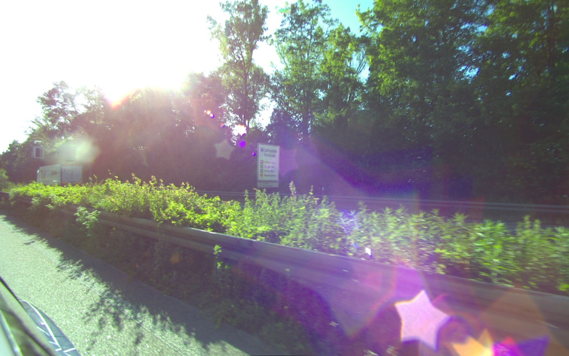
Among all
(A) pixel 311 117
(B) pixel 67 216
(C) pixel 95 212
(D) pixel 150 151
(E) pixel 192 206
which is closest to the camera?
(E) pixel 192 206

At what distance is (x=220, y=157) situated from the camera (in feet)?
99.1

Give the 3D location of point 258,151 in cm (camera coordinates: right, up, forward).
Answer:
(-175, 199, 2386)

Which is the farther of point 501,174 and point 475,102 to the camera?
point 475,102

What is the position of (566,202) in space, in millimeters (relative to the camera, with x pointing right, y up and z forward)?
(13435, -1174, 13859)

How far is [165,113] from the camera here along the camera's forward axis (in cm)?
4253

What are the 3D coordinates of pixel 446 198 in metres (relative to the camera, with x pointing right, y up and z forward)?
(9.27, -1.19, 16.46)

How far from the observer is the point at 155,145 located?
131ft

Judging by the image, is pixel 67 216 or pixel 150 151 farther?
pixel 150 151

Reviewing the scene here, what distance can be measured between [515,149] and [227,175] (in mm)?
22914

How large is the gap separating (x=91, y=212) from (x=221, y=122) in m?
42.8

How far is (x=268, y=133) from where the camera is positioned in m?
27.8

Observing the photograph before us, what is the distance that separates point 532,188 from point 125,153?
50806 mm

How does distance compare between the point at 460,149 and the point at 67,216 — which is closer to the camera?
the point at 67,216

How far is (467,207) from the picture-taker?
14021 millimetres

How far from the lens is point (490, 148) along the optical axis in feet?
52.3

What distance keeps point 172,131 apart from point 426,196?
37192 millimetres

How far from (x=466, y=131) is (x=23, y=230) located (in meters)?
20.3

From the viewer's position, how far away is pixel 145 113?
41.6m

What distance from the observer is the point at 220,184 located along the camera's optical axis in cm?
3049

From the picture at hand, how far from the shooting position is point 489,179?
16.4m

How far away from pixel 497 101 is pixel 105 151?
5359 centimetres

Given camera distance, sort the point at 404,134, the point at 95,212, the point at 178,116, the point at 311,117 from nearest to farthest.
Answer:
1. the point at 95,212
2. the point at 404,134
3. the point at 311,117
4. the point at 178,116
